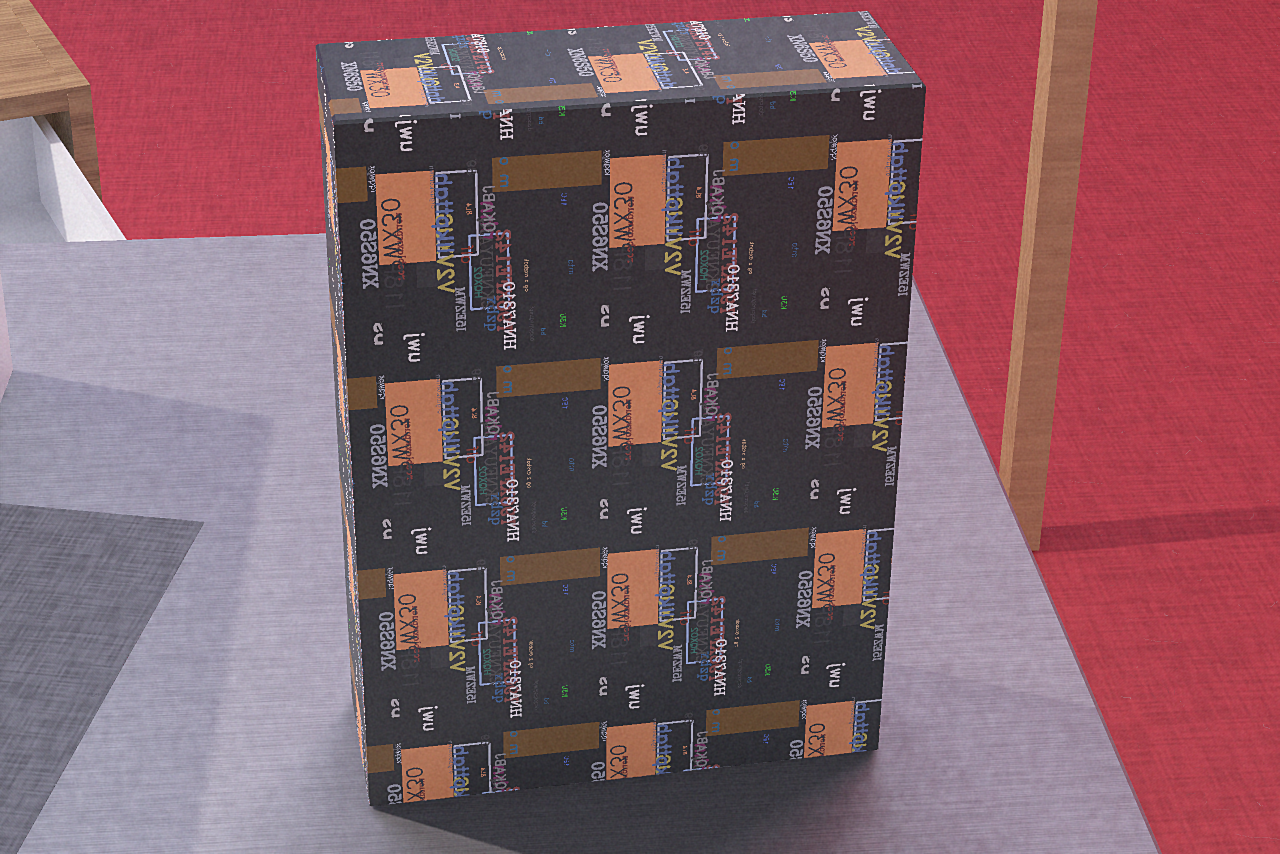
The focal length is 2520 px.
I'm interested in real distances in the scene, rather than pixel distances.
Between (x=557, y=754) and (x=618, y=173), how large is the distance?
186 mm

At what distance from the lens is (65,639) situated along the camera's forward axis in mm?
812

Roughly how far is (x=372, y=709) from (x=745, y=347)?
151 millimetres

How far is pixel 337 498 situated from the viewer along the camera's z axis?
890 millimetres

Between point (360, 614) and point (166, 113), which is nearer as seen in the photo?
point (360, 614)

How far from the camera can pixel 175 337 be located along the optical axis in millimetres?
993

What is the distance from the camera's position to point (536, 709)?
0.733 meters

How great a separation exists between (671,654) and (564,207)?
148 mm

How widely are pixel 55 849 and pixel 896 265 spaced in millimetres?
291

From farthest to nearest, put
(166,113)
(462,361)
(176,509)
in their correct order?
(166,113) → (176,509) → (462,361)

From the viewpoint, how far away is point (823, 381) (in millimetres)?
697

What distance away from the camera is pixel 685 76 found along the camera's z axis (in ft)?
2.166

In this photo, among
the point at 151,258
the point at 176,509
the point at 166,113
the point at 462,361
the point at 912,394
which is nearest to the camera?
the point at 462,361

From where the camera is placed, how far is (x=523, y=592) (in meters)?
0.712

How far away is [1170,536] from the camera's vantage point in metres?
2.296

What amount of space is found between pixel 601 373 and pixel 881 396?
8.1cm

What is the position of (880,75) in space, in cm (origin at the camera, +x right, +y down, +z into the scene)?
(6.3, -9.2, 66.2)

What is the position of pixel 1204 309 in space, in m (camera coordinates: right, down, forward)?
(0.602, -0.125, 2.691)

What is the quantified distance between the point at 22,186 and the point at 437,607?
1.216m

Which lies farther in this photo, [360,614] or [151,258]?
[151,258]

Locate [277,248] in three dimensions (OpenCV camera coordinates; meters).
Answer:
(-0.153, -0.075, 1.063)

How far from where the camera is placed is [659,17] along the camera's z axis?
342.9 cm

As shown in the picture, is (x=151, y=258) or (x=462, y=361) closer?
(x=462, y=361)
